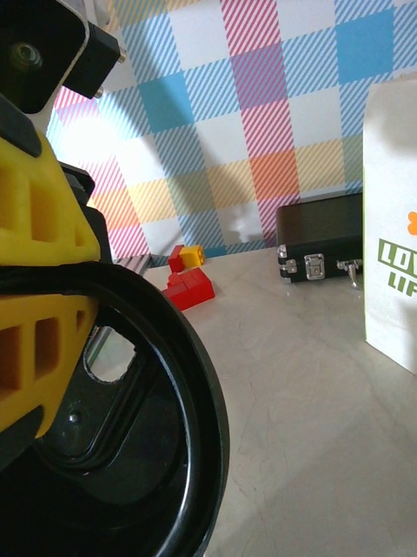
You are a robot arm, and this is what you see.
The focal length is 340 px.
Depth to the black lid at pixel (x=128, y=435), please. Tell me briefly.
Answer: It's roughly 3.9 inches from the lens.
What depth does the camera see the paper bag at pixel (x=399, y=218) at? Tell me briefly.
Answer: Maybe 11.2 inches.
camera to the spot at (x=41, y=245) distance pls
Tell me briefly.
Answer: Looks like 2.5 inches.
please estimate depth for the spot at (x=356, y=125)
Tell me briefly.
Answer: The depth is 24.3 inches.
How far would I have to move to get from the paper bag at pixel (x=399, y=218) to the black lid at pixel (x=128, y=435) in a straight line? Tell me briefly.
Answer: 10.9 inches or so.
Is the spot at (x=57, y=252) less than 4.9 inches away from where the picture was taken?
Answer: yes
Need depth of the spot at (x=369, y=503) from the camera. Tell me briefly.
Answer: Depth: 10.0 inches.
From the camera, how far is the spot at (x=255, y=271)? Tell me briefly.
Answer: That's 23.9 inches.
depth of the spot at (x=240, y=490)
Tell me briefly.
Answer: I'd say 11.2 inches.
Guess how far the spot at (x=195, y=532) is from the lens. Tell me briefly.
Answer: 3.1 inches or so.
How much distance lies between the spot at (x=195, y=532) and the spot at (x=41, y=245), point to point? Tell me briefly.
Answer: 2.9 inches
